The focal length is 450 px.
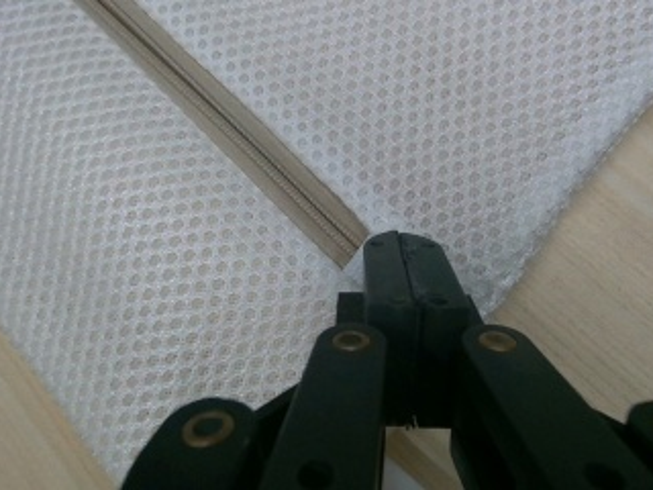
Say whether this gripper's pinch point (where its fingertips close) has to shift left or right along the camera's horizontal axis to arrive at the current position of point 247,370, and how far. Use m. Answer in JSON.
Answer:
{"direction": "left", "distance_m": 0.037}

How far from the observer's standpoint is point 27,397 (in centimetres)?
12.6

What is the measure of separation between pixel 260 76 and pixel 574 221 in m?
0.094

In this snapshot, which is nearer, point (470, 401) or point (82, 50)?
point (470, 401)

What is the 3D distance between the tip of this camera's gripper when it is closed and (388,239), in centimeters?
2.1

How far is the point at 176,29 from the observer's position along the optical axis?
0.136 m

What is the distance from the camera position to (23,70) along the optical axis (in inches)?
5.68

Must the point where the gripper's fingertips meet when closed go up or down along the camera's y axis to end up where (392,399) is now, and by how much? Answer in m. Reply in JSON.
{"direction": "down", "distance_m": 0.020}

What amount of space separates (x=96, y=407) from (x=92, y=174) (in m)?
0.065

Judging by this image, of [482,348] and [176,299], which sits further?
[176,299]

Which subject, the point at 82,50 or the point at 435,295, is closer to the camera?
the point at 435,295

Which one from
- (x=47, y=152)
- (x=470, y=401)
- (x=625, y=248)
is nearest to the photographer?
(x=470, y=401)

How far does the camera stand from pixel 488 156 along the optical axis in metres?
0.114

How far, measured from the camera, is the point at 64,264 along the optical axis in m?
0.130

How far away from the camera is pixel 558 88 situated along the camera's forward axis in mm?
113

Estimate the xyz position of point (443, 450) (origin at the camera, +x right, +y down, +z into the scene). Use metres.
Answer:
(0.027, 0.047, 0.099)

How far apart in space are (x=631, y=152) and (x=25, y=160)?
0.559ft

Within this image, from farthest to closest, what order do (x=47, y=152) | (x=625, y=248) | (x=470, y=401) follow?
(x=47, y=152) > (x=625, y=248) > (x=470, y=401)

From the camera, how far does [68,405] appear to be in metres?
0.123

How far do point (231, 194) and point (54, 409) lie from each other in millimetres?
74

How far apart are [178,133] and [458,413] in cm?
10.6

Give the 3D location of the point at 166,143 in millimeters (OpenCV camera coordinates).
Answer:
(-46, -29, 131)

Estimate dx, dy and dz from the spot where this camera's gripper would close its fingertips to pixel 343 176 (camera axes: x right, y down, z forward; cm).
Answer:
(-1.3, -2.5, 0.8)

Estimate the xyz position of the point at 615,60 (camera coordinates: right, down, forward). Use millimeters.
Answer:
(76, -49, 111)

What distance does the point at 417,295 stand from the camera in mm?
74

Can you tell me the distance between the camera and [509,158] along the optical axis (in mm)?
113

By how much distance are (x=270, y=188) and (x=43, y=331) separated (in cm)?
7.4
